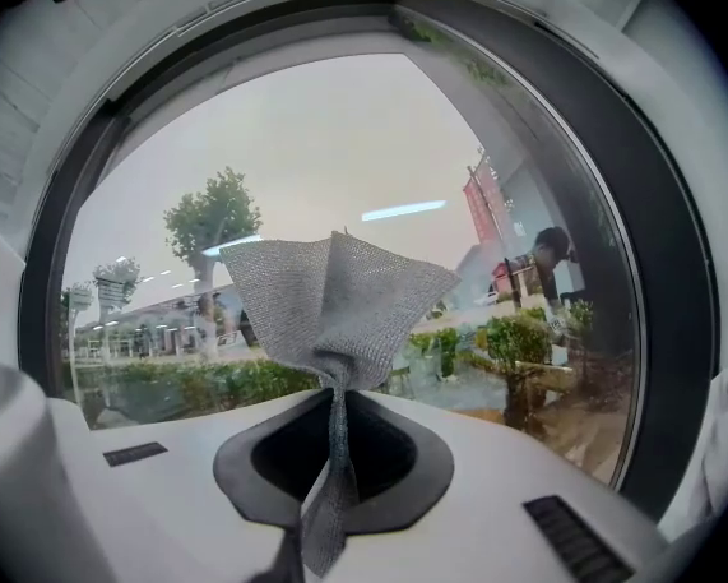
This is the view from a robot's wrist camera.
Report the depth value at the surface at [253, 286]. 101 millimetres
Tell me if the surface at [347, 415] is beyond 50 millimetres from the camera. Reply YES or NO. YES
How far is the surface at [347, 415] from the surface at [324, 420]? 13 millimetres
Work out how far the surface at [324, 420] is from the camera's viewpoint. 90 millimetres
At what distance from the camera does the surface at [318, 419] appear? 87 millimetres
Check whether the distance from the camera to the surface at [366, 425] is below 170 millimetres. Reply YES or NO. YES
